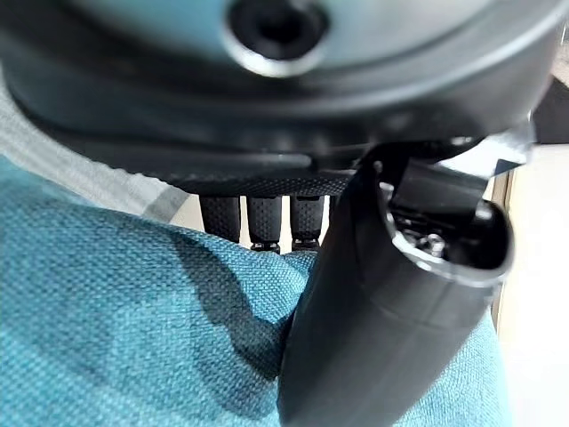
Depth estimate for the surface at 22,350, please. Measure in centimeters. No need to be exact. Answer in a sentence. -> Seen from the camera, the surface at 22,350 lies at a depth of 7 cm.
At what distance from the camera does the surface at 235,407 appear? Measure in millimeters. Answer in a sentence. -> Looking through the camera, the surface at 235,407 is about 78 mm away.
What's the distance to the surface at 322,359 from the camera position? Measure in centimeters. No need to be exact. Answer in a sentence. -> Measured from the camera, the surface at 322,359 is 7 cm away.
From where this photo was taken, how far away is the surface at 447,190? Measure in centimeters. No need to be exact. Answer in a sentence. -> The range from the camera to the surface at 447,190 is 6 cm.
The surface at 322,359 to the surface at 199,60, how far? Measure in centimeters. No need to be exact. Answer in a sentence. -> The distance from the surface at 322,359 to the surface at 199,60 is 7 cm.
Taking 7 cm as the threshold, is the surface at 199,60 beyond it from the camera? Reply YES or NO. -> NO
